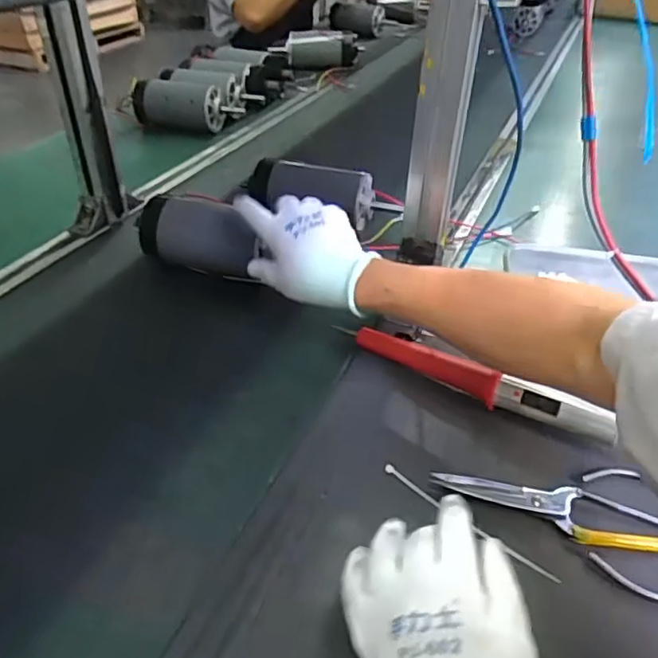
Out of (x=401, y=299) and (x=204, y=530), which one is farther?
(x=401, y=299)

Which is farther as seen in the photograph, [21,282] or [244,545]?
[21,282]

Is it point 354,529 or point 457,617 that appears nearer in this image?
point 457,617

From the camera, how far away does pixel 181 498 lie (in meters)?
0.45

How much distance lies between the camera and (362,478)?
0.47 meters

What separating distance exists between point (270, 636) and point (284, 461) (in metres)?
0.13

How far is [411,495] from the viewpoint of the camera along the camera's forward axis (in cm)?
45.7

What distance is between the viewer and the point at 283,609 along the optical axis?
38.5 cm

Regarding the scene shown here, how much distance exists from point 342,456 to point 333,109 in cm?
95.0

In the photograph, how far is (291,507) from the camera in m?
0.44

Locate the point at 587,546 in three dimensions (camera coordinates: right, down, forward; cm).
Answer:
(19.0, 16.0, 42.6)

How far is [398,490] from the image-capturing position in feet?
1.51

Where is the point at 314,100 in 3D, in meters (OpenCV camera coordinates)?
(-0.031, -0.480, 1.218)

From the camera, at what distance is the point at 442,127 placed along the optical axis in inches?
23.23

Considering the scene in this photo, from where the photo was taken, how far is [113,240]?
2.548 feet

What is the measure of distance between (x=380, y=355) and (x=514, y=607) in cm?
28.8

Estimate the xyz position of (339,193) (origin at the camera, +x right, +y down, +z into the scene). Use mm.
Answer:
(14, -182, 781)

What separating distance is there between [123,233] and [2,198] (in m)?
0.28

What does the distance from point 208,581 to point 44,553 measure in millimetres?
122

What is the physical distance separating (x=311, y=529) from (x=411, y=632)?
0.467ft

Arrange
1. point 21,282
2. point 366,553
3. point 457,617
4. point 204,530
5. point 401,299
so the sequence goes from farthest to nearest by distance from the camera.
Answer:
1. point 21,282
2. point 401,299
3. point 204,530
4. point 366,553
5. point 457,617

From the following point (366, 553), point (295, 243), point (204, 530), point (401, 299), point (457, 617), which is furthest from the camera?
point (295, 243)

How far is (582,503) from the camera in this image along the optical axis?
451 mm
